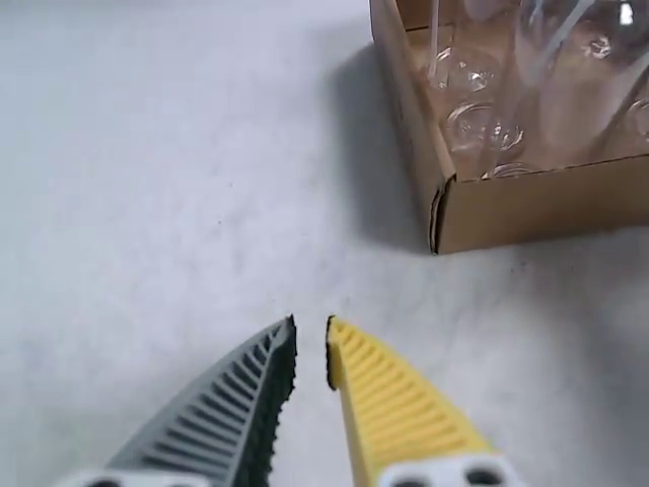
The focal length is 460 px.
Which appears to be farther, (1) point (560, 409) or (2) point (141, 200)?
(2) point (141, 200)

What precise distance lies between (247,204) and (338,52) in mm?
116

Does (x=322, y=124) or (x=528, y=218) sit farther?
(x=322, y=124)

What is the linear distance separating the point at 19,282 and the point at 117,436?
90mm

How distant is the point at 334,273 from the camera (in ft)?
0.642

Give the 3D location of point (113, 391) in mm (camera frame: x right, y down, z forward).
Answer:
(-83, 57, 179)

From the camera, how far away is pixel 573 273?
7.33 inches

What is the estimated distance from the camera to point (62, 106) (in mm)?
267

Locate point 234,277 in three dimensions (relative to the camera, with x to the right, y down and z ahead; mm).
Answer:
(-39, 14, 199)

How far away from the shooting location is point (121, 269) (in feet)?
0.678

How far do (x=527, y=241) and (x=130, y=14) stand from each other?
0.289 m

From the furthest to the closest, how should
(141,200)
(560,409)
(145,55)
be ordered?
(145,55) → (141,200) → (560,409)

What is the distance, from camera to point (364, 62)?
263 millimetres

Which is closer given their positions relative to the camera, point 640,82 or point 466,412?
point 466,412

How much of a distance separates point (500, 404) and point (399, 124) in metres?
0.134

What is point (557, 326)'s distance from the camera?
0.577 ft

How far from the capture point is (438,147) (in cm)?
16.5

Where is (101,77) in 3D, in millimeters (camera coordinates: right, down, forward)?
(-135, -101, 277)

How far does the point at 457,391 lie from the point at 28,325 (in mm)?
179

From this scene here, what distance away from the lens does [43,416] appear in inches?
6.94

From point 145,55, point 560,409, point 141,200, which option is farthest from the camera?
point 145,55

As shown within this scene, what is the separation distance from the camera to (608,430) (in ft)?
0.512

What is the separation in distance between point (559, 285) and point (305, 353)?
0.105 metres
